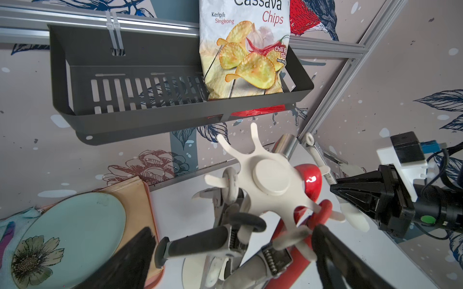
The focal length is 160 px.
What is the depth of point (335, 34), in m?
0.500
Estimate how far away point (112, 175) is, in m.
0.454
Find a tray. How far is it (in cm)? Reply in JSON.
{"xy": [140, 93], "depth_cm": 25.3}
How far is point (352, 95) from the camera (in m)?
0.639
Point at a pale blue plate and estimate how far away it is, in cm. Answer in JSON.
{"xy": [85, 221], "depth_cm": 40.2}
